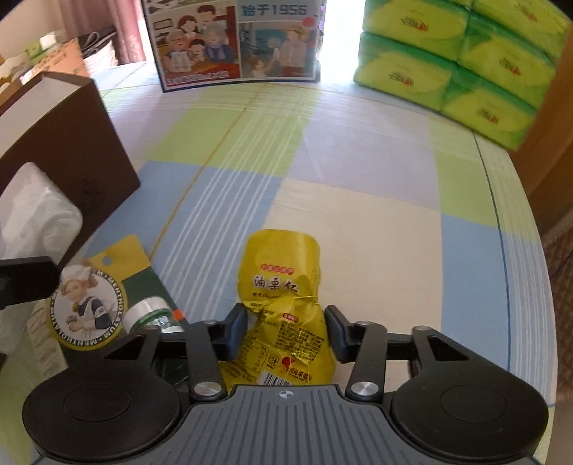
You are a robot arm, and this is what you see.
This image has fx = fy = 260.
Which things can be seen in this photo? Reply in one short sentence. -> A black gripper, a yellow pouch, a green card pack with a round picture, a brown box, a clear plastic-wrapped item, an illustrated box and shiny green packs are on or around a checked tablecloth.
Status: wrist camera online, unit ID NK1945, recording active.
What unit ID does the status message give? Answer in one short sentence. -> The unit ID is NK1945.
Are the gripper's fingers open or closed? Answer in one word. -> Open
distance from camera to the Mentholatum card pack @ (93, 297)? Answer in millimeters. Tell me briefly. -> I'd estimate 145mm.
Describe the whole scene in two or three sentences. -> A black two-fingered gripper reaches over a table covered with a pastel checked cloth, with a shiny yellow pouch between its fingers. On the left are a brown box, a clear plastic-wrapped item and a green card pack with a round picture. An illustrated box and a stack of shiny green packs stand at the far side.
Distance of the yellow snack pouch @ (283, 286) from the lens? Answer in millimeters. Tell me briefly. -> It's roughly 131mm from the lens.
